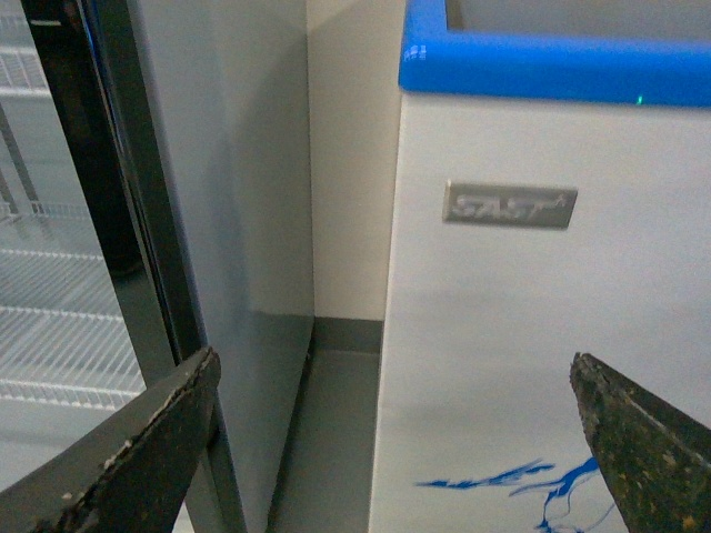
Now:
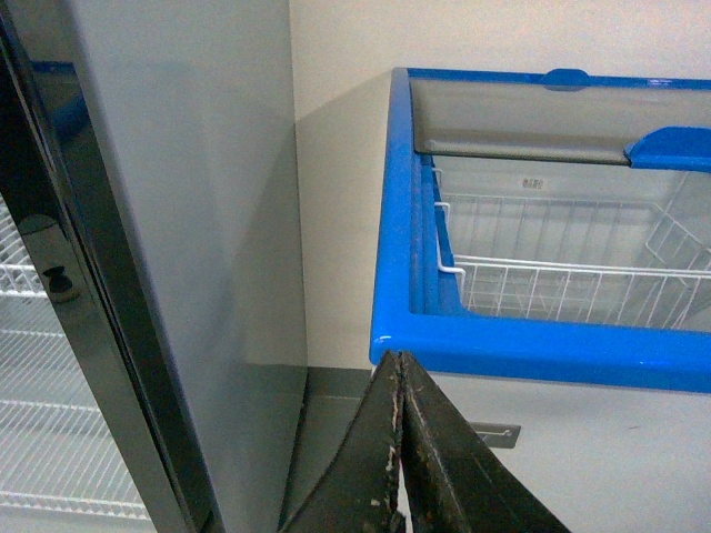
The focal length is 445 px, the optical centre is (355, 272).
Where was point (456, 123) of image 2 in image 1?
hidden
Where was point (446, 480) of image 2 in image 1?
on the gripper
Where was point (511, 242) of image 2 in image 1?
hidden
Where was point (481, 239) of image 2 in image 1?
hidden
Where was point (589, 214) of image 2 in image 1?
hidden
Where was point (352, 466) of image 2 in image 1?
on the gripper
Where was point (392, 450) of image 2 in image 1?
on the gripper
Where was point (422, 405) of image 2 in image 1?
on the gripper
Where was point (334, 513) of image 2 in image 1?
on the gripper
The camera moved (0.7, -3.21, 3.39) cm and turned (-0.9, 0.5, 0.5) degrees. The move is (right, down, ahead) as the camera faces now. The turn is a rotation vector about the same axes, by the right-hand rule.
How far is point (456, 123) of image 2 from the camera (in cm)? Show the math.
Same point in image 1: hidden, so can't triangulate
Estimated depth ≈ 47.8 cm
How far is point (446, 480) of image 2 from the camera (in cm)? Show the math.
Same point in image 1: it moves with the camera, so can't triangulate
Estimated depth ≈ 6.4 cm
